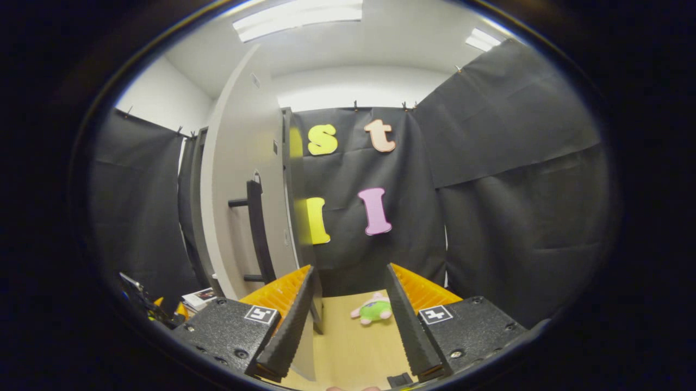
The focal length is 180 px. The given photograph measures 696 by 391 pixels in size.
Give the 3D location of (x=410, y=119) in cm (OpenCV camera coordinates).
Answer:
(43.8, -65.2, 107.0)

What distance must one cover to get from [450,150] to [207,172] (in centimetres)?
104.5

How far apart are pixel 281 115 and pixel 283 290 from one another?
577 mm

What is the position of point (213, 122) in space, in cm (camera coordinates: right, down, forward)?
(-14.8, -9.5, 12.8)

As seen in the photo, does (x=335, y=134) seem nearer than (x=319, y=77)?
Yes

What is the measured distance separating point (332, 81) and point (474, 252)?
1.915m

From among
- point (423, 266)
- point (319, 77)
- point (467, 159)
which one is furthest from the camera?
point (319, 77)

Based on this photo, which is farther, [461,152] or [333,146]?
[333,146]

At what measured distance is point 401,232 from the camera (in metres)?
0.975

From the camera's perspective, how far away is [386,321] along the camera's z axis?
57.9 cm

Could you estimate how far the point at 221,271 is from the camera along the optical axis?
116mm

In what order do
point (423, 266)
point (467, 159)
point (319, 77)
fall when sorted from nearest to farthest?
point (467, 159) < point (423, 266) < point (319, 77)

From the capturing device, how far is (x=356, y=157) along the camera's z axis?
3.376 ft

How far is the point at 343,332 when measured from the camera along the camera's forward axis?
0.538m

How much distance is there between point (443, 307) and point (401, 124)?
48.59 inches

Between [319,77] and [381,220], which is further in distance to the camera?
[319,77]

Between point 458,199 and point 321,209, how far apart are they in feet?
2.563

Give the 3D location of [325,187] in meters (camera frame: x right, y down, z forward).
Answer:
(-0.136, -0.083, 1.005)

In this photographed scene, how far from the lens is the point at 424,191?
0.998 meters

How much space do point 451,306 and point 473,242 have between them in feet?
3.101

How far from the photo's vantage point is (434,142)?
94.5 cm

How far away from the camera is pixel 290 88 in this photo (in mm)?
1311

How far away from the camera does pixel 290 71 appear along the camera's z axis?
139.3 centimetres
